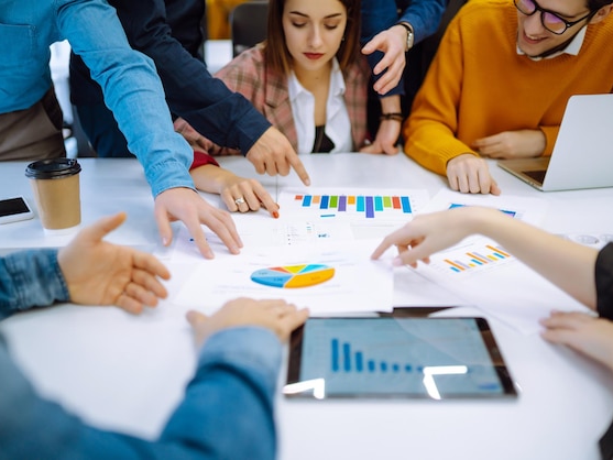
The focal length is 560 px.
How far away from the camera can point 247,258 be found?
0.95m

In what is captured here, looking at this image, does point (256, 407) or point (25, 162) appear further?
point (25, 162)

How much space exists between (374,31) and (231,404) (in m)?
1.36

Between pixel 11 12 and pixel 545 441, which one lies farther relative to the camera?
pixel 11 12

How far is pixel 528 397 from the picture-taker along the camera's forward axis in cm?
62

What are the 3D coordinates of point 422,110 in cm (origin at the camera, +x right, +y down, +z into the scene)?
(34, -35, 162)

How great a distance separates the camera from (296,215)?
3.76 ft

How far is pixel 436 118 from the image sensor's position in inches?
63.0

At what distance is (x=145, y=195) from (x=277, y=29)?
612 millimetres

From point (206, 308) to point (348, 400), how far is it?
0.27m

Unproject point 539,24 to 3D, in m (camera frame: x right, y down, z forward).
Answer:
(0.57, -0.50, 1.35)

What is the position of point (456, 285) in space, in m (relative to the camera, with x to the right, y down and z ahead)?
(0.23, 0.09, 0.85)

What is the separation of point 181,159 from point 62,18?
0.39 meters

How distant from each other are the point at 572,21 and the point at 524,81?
25cm

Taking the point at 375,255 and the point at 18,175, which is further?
the point at 18,175

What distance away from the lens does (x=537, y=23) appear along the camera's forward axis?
1.35 metres

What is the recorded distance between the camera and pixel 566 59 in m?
1.50

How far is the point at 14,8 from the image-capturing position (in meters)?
1.13

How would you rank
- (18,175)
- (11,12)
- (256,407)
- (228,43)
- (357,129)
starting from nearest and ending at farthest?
(256,407), (11,12), (18,175), (357,129), (228,43)

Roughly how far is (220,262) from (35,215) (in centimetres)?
43

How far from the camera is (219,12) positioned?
3.68 m

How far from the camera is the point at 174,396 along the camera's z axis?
24.6 inches

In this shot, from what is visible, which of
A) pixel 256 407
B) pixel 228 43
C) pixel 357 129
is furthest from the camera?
pixel 228 43
